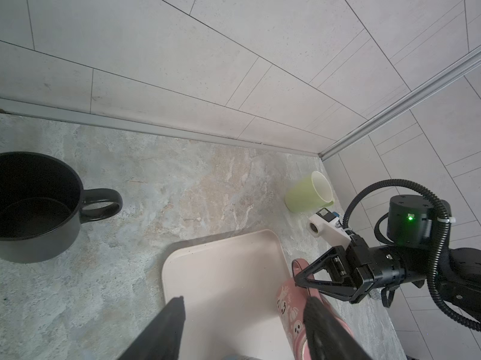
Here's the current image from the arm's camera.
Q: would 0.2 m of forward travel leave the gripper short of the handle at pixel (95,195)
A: No
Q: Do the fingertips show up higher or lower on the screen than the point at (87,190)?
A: Lower
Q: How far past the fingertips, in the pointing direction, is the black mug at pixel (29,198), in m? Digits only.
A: 0.148
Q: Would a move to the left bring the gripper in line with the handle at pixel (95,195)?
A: Yes
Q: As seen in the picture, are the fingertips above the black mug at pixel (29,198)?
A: No
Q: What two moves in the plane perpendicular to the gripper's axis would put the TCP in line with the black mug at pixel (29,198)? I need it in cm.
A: 25.9 left, 2.9 down
